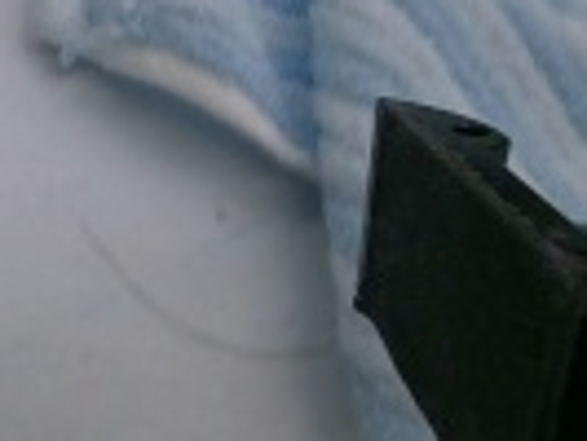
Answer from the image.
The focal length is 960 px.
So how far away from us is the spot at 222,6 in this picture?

About 18.3 centimeters from the camera.

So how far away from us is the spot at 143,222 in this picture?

About 15.8 centimeters from the camera.

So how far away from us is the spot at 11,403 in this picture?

About 13.3 centimeters from the camera.

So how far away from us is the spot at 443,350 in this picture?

About 9.6 centimeters from the camera.

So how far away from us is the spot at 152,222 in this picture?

About 15.8 centimeters from the camera.

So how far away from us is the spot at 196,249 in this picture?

About 15.9 centimeters from the camera.

